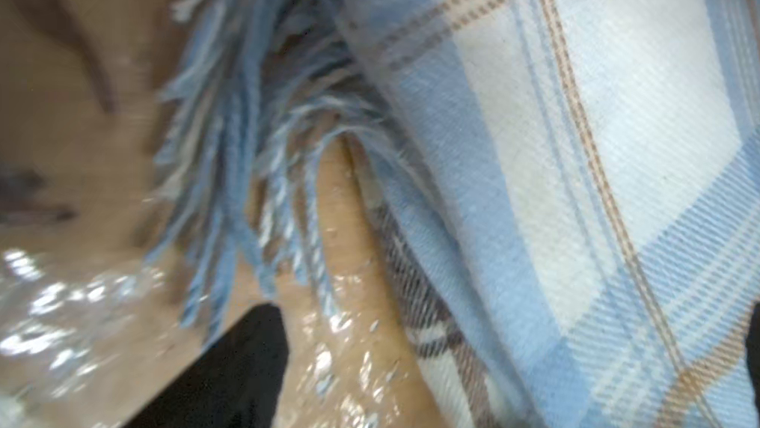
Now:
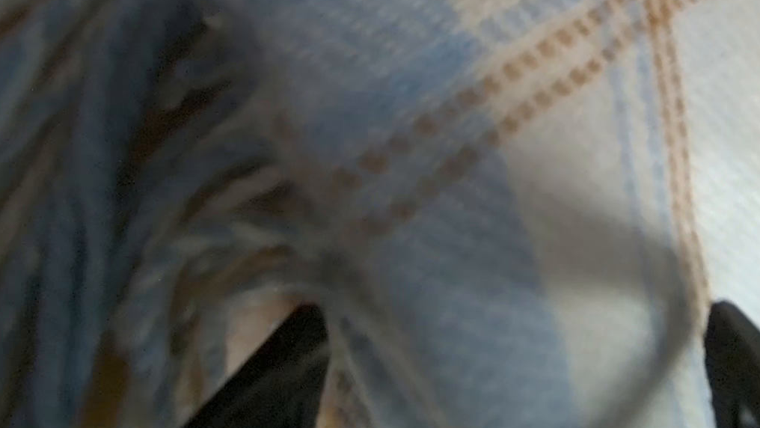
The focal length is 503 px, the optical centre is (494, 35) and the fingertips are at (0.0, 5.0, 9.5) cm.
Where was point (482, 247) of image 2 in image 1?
[444, 80]
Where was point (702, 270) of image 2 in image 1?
[587, 127]
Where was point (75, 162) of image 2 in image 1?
[240, 70]
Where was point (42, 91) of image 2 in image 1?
[222, 36]
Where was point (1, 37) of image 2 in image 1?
[204, 8]
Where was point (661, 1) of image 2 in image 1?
out of view
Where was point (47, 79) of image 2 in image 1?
[224, 30]
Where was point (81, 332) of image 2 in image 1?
[245, 162]
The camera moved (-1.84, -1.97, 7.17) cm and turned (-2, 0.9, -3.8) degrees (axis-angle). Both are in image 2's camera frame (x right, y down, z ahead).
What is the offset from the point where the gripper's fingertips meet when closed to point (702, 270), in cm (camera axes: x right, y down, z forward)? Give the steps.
Match in image 1: (587, 127)
Lens distortion: small
Corrected for the turn = (587, 127) rotated by (2, -0.9, 3.8) degrees = (573, 114)
Shift in y = 114 - 270 = -156 px
Pixels from centre = 114 - 35 = 79 px
Depth = (focal length × move down - pixels from centre × move ahead) / shift = (503 × (-1.97) - 79 × 7.17) / (-156) = (-990.91 - 566.43) / (-156) = -1557.34 / (-156) = 10.0 cm
Right of the camera ≈ 4.1 cm
Down from the camera ≈ 4.4 cm
Offset = (right, down, depth) - fingertips = (4.1, 4.4, 10.0) - (0.0, 5.0, 9.5) = (4.1, -0.6, 0.5) cm
If I closed now, would that point be between the fingertips? maybe
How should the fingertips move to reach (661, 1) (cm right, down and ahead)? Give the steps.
Match in image 1: out of view, so can't triangulate
Estimated depth ≈ 9.4 cm
Right of the camera = (x - centre x) × depth / focal length = (661 - 494) × 9.4 / 503 = 3.1 cm
Down from the camera = (y - centre y) × depth / focal length = (1 - 35) × 9.4 / 503 = -0.6 cm
Offset = (right, down, depth) - fingertips = (3.1, -0.6, 9.4) - (0.0, 5.0, 9.5) = (3.1, -5.6, -0.1) cm
If I closed now, would that point be between the fingertips? no
